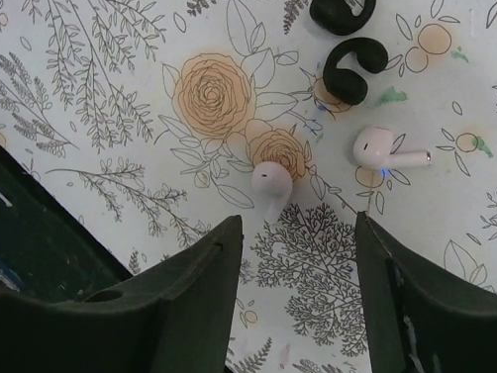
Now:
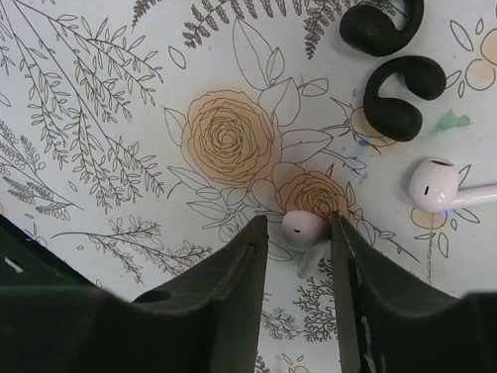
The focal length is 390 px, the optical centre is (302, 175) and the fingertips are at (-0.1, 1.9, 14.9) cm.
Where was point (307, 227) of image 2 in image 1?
[271, 177]
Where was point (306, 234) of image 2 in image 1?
[269, 184]
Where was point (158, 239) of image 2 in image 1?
[141, 181]
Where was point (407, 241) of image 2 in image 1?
[350, 197]
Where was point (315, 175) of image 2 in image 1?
[280, 132]
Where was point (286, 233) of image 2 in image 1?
[252, 183]
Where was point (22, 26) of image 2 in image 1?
out of view
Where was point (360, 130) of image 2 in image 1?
[320, 96]
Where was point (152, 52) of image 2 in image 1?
[160, 16]
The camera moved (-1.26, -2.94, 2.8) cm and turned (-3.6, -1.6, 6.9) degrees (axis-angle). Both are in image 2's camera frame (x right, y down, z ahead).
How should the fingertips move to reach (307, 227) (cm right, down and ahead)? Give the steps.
Match in image 1: (271, 177)
Lens distortion: small
Without the rotation = (271, 177) rotated by (3.6, 1.6, -6.9) degrees = (281, 156)
Shift in y = 156 - 227 = -71 px
Pixels from centre = 156 - 175 = -19 px
Depth = (focal length × move down - pixels from centre × move ahead) / shift = (390 × (-2.94) - (-19) × 2.8) / (-71) = (-1146.6 - (-53.2)) / (-71) = -1093.4 / (-71) = 15.4 cm
Right of the camera = (x - centre x) × depth / focal length = (307 - 302) × 15.4 / 390 = 0.2 cm
Down from the camera = (y - centre y) × depth / focal length = (227 - 175) × 15.4 / 390 = 2.1 cm
From the fingertips = (right, down, depth) - fingertips = (0.2, 2.1, 15.4) - (-0.1, 1.9, 14.9) = (0.3, 0.2, 0.5) cm
Would the fingertips close on that exact spot? yes
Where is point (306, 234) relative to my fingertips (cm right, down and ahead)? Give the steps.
Match in image 1: (269, 184)
Lens distortion: small
Without the rotation = (269, 184) rotated by (3.6, 1.6, -6.9) degrees = (280, 163)
Shift in y = 163 - 234 = -71 px
Pixels from centre = 163 - 175 = -12 px
Depth = (focal length × move down - pixels from centre × move ahead) / shift = (390 × (-2.94) - (-12) × 2.8) / (-71) = (-1146.6 - (-33.6)) / (-71) = -1113 / (-71) = 15.7 cm
Right of the camera = (x - centre x) × depth / focal length = (306 - 302) × 15.7 / 390 = 0.2 cm
Down from the camera = (y - centre y) × depth / focal length = (234 - 175) × 15.7 / 390 = 2.4 cm
From the fingertips = (right, down, depth) - fingertips = (0.2, 2.4, 15.7) - (-0.1, 1.9, 14.9) = (0.3, 0.5, 0.8) cm
Would the fingertips close on that exact spot? yes
